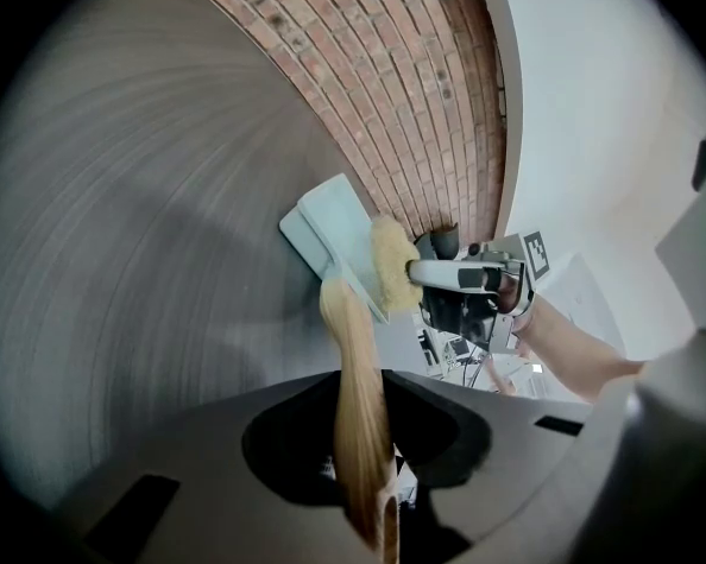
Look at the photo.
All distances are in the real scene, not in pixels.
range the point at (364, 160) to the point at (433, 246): 63.5 centimetres
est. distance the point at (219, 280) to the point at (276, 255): 5.2 centimetres
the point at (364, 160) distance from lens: 61.6 centimetres
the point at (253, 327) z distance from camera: 9.3 centimetres
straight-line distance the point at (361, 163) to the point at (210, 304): 73.2 centimetres
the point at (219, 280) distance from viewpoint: 8.3 centimetres
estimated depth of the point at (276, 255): 12.9 centimetres
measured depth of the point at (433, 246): 100.3 centimetres
